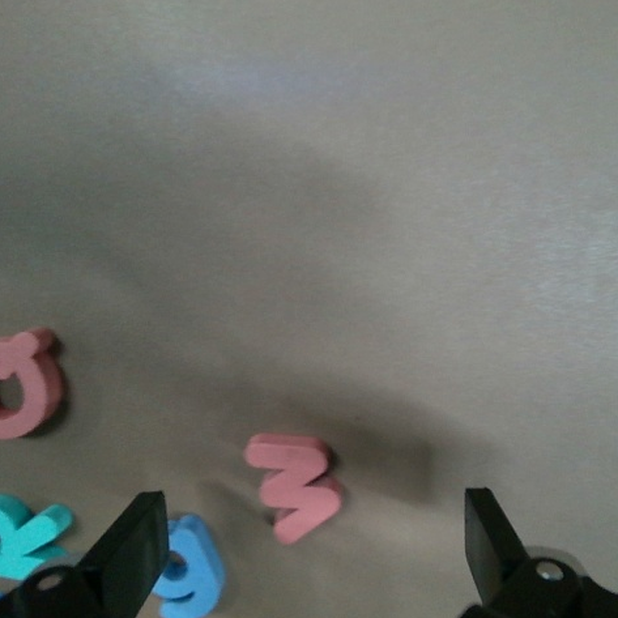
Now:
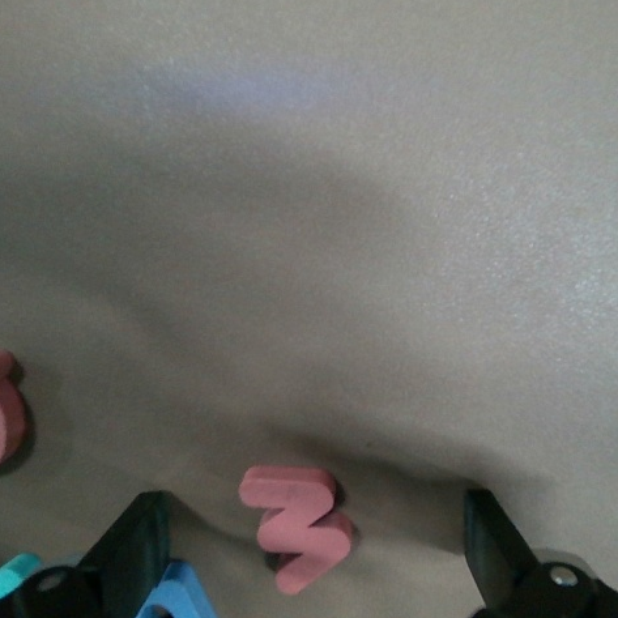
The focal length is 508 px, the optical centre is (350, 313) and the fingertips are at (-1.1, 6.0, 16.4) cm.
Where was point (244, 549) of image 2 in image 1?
[248, 503]
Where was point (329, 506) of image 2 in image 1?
[323, 469]
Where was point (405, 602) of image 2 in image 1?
[386, 553]
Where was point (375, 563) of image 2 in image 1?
[362, 518]
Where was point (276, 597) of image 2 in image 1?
[274, 545]
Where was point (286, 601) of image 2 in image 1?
[284, 549]
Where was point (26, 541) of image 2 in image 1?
[59, 494]
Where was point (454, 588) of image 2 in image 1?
[429, 545]
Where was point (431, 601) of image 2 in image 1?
[409, 553]
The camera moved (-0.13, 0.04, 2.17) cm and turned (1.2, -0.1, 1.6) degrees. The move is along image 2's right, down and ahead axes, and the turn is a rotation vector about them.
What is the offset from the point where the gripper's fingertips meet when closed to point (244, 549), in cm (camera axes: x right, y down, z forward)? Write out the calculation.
Match in image 1: (248, 503)
Lens distortion: small
With the camera's turn undone = (248, 503) rotated by (-1.2, 0.1, -1.6) degrees = (254, 518)
Disparity in y = 518 - 549 = -31 px
Pixels from centre = 518 - 313 = 205 px
Depth = (focal length * move down - pixels from centre * move ahead) / disparity = (508 * 0.04 - 205 * 2.17) / (-31) = (20.32 - 444.85) / (-31) = -424.53 / (-31) = 13.7 cm
Right of the camera = (x - centre x) * depth / focal length = (244 - 350) * 13.7 / 508 = -2.9 cm
Down from the camera = (y - centre y) * depth / focal length = (549 - 313) * 13.7 / 508 = 6.4 cm
From the fingertips = (right, down, depth) - fingertips = (-2.9, 6.4, 13.7) - (-1.1, 6.0, 16.4) = (-1.8, 0.4, -2.7) cm
Between the fingers? maybe
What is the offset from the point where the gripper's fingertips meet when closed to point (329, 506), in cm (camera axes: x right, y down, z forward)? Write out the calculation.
Match in image 1: (323, 469)
Lens distortion: small
With the camera's turn undone = (323, 469) rotated by (-1.2, 0.1, -1.6) degrees = (328, 481)
Disparity in y = 481 - 506 = -25 px
Pixels from centre = 481 - 313 = 168 px
Depth = (focal length * move down - pixels from centre * move ahead) / disparity = (508 * 0.04 - 168 * 2.17) / (-25) = (20.32 - 364.56) / (-25) = -344.24 / (-25) = 13.8 cm
Right of the camera = (x - centre x) * depth / focal length = (329 - 350) * 13.8 / 508 = -0.6 cm
Down from the camera = (y - centre y) * depth / focal length = (506 - 313) * 13.8 / 508 = 5.2 cm
From the fingertips = (right, down, depth) - fingertips = (-0.6, 5.2, 13.8) - (-1.1, 6.0, 16.4) = (0.5, -0.8, -2.6) cm
Between the fingers? yes
